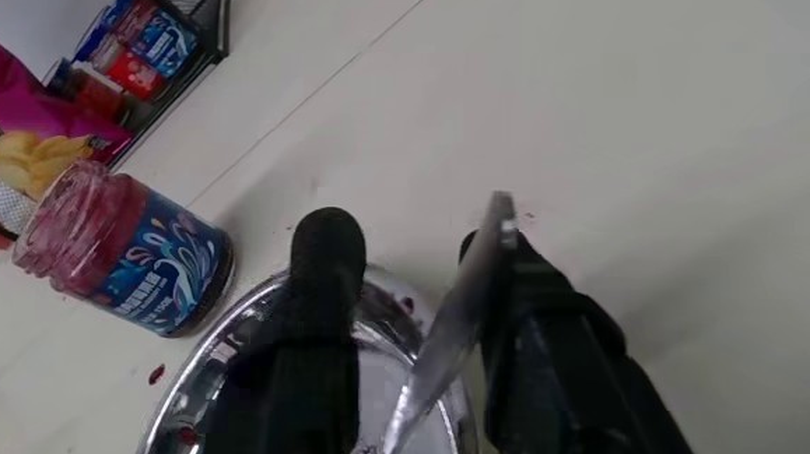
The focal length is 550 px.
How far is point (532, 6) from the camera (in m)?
0.230
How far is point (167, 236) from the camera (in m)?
0.250
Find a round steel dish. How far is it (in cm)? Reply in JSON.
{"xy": [395, 317], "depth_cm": 14.7}
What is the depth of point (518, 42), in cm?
22.4
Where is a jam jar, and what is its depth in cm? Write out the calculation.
Pixel: (115, 245)
Opposite edges: (41, 202), (215, 304)
Size in pixels = sqrt((215 - 41)^2 + (304 - 202)^2) = 202 px
Actual size: about 9.1 cm
Distance from the camera = focal length * actual size / size in pixels = 550 * 9.1 / 202 = 24.8 cm
